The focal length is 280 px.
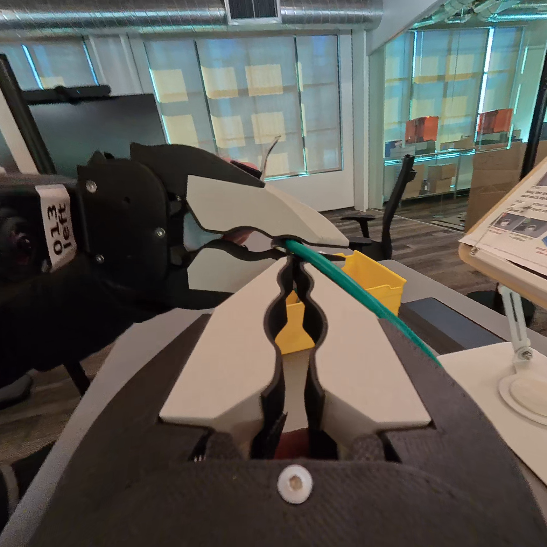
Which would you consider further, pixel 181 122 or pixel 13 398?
pixel 181 122

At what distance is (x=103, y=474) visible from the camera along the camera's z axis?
54 mm

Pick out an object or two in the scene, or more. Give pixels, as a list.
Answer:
- yellow bin (376, 278)

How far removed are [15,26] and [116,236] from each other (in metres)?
5.189

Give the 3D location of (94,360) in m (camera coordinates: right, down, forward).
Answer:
(-1.138, 0.572, 1.871)

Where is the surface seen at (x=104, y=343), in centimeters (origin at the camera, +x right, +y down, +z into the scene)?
(-18.8, 8.1, 32.8)

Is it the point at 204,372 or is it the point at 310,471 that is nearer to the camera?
the point at 310,471

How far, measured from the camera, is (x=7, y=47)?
410.3 centimetres

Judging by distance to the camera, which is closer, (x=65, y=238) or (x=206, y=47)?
(x=65, y=238)

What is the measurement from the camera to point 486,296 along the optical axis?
67.31 inches

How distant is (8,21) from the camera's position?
3.539m

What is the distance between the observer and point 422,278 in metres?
0.705

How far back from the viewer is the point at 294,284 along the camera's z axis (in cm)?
13.1

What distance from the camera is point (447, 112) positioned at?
487.5 cm

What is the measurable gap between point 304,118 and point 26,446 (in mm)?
5318

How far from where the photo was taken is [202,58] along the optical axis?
14.872 feet

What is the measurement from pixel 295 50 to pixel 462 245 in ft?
17.999

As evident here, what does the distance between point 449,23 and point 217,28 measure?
3503 mm
